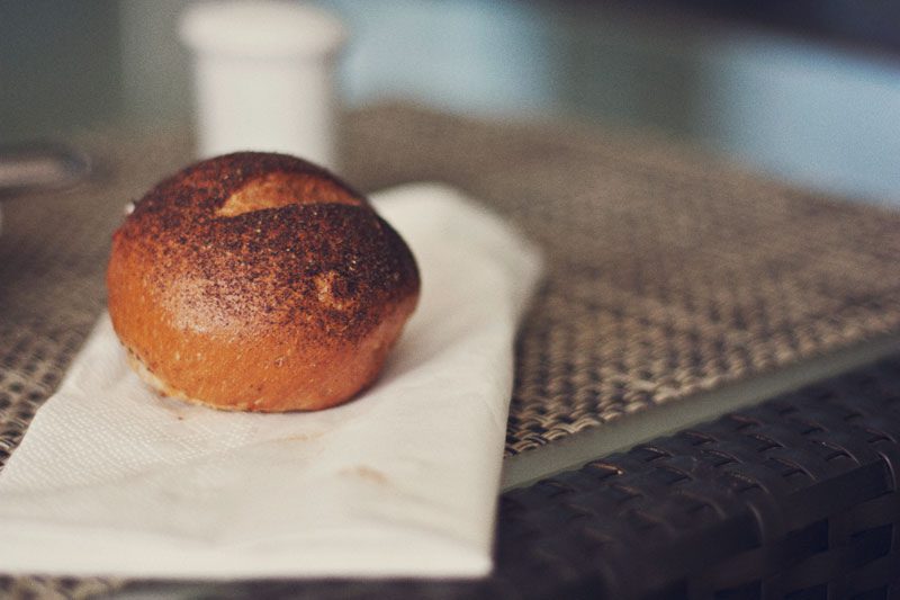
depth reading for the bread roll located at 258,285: 45.1 cm
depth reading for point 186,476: 42.2 cm
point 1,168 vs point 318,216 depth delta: 12.6 cm
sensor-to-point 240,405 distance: 46.0 cm
